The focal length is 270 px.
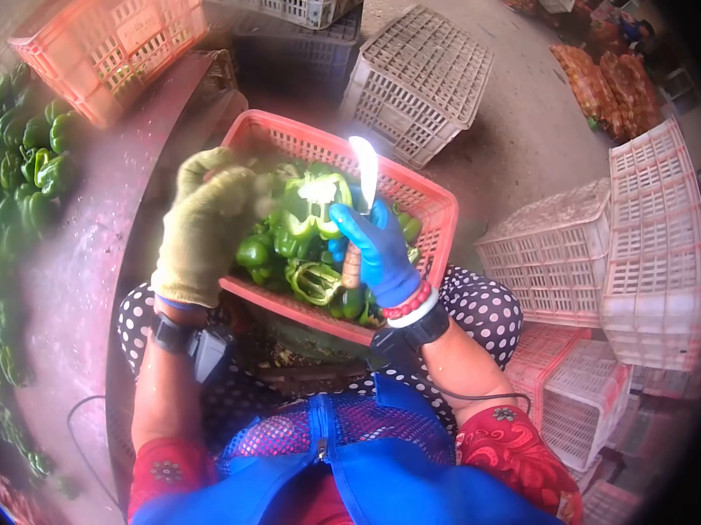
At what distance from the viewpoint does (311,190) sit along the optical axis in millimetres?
288

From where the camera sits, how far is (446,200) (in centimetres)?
56.1

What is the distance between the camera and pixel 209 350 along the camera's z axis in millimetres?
228

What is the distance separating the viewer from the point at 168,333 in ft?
0.717

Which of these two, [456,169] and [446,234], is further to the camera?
[456,169]

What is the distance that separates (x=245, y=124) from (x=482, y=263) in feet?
2.655

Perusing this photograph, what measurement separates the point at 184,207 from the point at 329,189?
0.153m

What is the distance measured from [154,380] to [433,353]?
0.319 m

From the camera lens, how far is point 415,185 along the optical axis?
55.1 cm

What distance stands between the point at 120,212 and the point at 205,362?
32.7 centimetres

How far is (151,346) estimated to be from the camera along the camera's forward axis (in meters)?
0.217

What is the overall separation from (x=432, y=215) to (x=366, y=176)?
0.386 metres

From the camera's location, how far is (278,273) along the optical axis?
585mm

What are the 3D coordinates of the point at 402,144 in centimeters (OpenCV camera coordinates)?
(16.9, -36.4, 77.3)

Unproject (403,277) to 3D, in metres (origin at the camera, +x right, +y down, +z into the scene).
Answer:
(0.057, 0.017, 0.289)

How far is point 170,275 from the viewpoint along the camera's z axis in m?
0.220

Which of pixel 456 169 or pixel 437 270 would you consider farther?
pixel 456 169

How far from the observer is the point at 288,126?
1.610ft

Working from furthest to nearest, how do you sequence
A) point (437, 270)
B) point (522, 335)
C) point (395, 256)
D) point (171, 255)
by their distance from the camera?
point (522, 335), point (437, 270), point (395, 256), point (171, 255)

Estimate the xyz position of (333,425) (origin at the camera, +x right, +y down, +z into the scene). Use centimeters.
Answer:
(-1.3, 16.5, 23.5)

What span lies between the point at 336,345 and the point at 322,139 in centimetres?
54.5

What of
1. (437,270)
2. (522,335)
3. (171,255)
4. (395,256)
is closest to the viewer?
(171,255)
